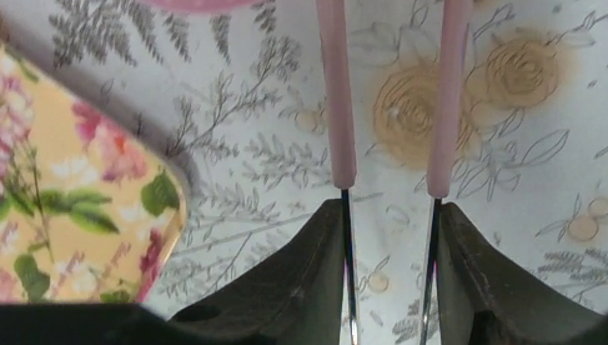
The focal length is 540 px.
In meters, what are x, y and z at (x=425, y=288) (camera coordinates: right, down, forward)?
(0.053, 0.050, 0.231)

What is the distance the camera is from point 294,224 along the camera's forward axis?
0.242 meters

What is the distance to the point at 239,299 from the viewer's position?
0.083m

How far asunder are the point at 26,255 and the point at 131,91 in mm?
106

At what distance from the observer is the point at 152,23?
0.234 m

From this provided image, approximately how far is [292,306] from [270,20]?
159 millimetres

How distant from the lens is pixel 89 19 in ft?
0.798

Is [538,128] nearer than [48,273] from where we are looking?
Yes

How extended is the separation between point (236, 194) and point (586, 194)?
0.482 ft

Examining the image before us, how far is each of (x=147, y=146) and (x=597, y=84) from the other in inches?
7.18

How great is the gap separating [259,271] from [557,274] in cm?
15.9

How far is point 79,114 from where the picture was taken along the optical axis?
256 millimetres

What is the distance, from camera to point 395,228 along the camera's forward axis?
22.7 cm

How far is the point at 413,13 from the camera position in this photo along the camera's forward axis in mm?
197

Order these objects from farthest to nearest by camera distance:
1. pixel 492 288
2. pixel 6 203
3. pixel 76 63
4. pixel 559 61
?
pixel 6 203
pixel 76 63
pixel 559 61
pixel 492 288

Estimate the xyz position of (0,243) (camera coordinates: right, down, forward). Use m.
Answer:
(-0.147, 0.034, 0.294)

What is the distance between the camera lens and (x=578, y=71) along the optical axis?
0.600ft

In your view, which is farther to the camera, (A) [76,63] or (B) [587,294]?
(A) [76,63]

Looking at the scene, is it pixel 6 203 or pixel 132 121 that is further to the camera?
pixel 6 203

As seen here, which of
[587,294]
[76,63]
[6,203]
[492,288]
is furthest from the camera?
[6,203]

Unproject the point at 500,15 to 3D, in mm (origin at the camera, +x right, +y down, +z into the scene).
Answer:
(71, -57, 186)

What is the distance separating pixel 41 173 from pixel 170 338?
0.255m

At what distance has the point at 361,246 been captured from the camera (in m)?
0.235
